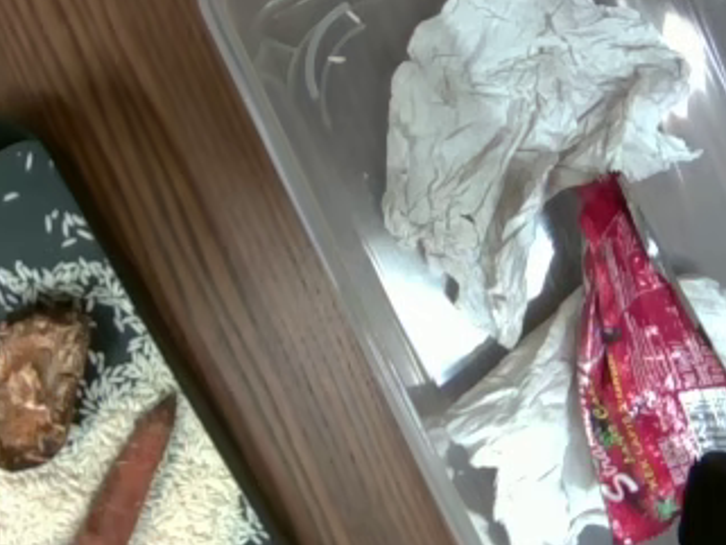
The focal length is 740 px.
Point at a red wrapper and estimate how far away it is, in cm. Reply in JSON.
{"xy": [661, 408], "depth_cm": 27.3}
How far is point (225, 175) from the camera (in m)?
0.298
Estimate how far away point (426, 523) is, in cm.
32.1
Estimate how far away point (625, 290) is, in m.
0.266
